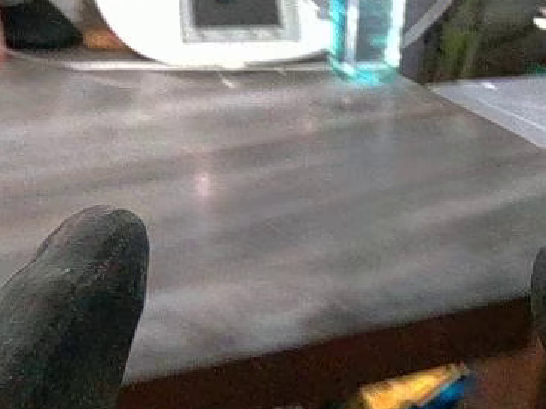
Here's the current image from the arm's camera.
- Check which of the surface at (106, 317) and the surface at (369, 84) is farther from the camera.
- the surface at (369, 84)
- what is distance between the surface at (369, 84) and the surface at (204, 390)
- 41.8 centimetres
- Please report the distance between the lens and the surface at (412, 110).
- 53.6 centimetres
